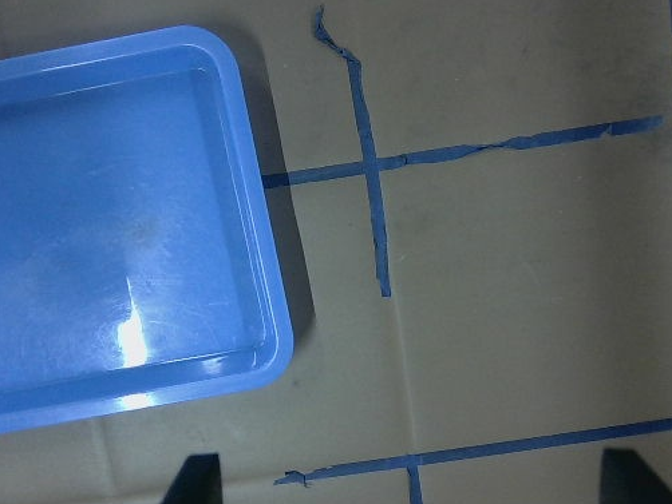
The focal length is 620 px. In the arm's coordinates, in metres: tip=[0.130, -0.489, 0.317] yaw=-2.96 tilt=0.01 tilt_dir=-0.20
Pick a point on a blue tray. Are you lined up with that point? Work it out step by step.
Blue tray: pixel (107, 280)
Where the gripper would land: (384, 279)
Error right in the image ~ -0.213 m
Error up in the image ~ 0.003 m
Image right, in the arm's axes = (cos(yaw), sin(yaw)) = (cos(-2.96), sin(-2.96)) = (-0.984, -0.181)
Image up, in the arm's axes = (-sin(yaw), cos(yaw)) = (0.181, -0.984)
Move = error right * image right + error up * image up = -0.213 * (-0.984, -0.181) + 0.003 * (0.181, -0.984) = (0.210, 0.036) m
New position = tip + move = (0.130, -0.489) + (0.210, 0.036) = (0.340, -0.453) m
Length of the move = sqrt(0.210**2 + 0.036**2) = 0.213 m
Lined up (within 0.02 m)? 0.213 >= 0.02, so no
